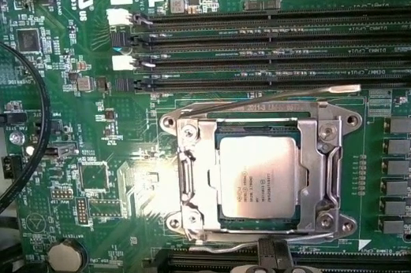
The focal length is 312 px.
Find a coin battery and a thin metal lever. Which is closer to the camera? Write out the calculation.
Coin battery: pixel (66, 256), depth ~ 17.7 cm
Thin metal lever: pixel (265, 97), depth ~ 14.5 cm
Comparison: 14.5 < 17.7
Closer to the camera: thin metal lever
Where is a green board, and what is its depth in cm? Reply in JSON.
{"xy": [99, 161], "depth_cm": 17.1}
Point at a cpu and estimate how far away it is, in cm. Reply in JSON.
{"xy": [257, 177], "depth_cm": 15.6}
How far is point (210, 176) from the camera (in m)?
0.160
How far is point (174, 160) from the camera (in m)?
0.167
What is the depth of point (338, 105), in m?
0.154
